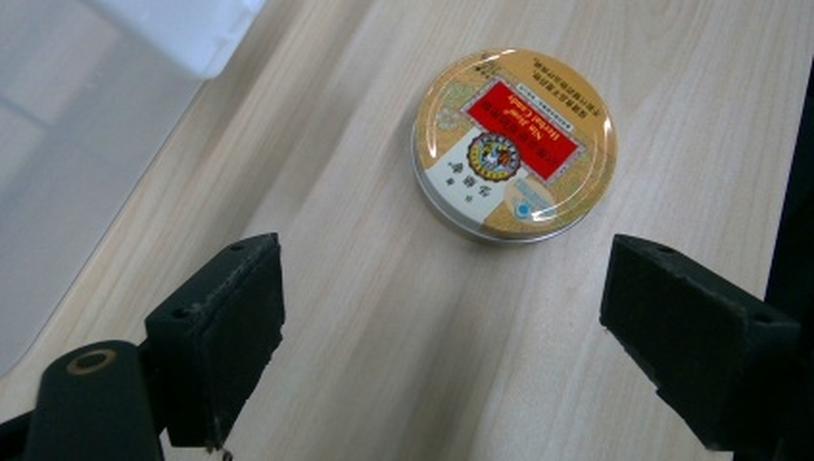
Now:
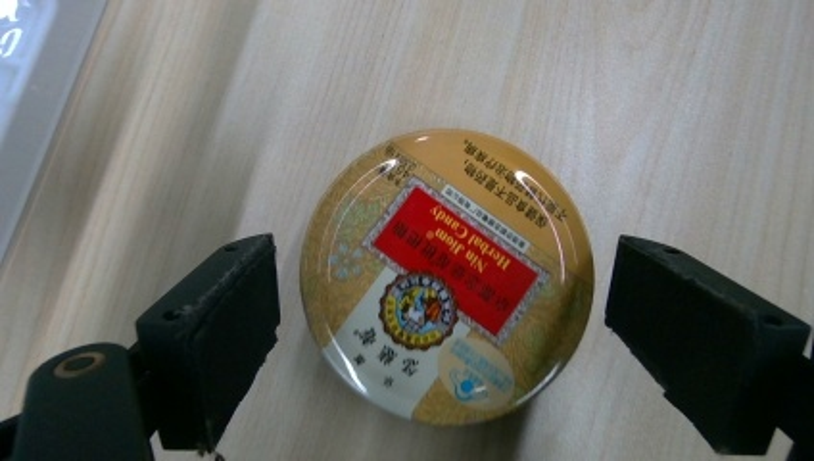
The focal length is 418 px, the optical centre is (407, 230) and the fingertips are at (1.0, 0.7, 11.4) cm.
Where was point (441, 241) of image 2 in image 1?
[513, 116]
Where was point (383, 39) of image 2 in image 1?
[475, 4]
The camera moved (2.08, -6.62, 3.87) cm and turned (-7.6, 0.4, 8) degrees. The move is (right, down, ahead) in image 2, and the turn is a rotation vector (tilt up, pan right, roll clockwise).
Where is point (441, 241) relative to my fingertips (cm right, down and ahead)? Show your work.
Match in image 1: (513, 116)
Lens distortion: small
With the camera's turn undone = (513, 116) rotated by (7.6, -0.4, -8) degrees = (493, 40)
Shift in y = 40 - 241 = -201 px
Pixels from centre = 40 - 230 = -190 px
Depth = (focal length * move down - pixels from centre * move ahead) / shift = (418 * (-6.62) - (-190) * 3.87) / (-201) = (-2767.16 - (-735.3)) / (-201) = -2031.86 / (-201) = 10.1 cm
Right of the camera = (x - centre x) * depth / focal length = (441 - 407) * 10.1 / 418 = 0.8 cm
Down from the camera = (y - centre y) * depth / focal length = (241 - 230) * 10.1 / 418 = 0.3 cm
From the fingertips = (right, down, depth) - fingertips = (0.8, 0.3, 10.1) - (1.0, 0.7, 11.4) = (-0.2, -0.4, -1.3) cm
Between the fingers? yes
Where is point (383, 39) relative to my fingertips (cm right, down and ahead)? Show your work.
Match in image 1: (475, 4)
Lens distortion: small
With the camera's turn undone = (475, 4) rotated by (7.6, -0.4, -8) degrees = (439, -81)
Shift in y = -81 - 39 = -120 px
Pixels from centre = -81 - 230 = -311 px
Depth = (focal length * move down - pixels from centre * move ahead) / shift = (418 * (-6.62) - (-311) * 3.87) / (-120) = (-2767.16 - (-1203.57)) / (-120) = -1563.59 / (-120) = 13.0 cm
Right of the camera = (x - centre x) * depth / focal length = (383 - 407) * 13.0 / 418 = -0.7 cm
Down from the camera = (y - centre y) * depth / focal length = (39 - 230) * 13.0 / 418 = -5.9 cm
From the fingertips = (right, down, depth) - fingertips = (-0.7, -5.9, 13.0) - (1.0, 0.7, 11.4) = (-1.7, -6.6, 1.6) cm
Between the fingers? no
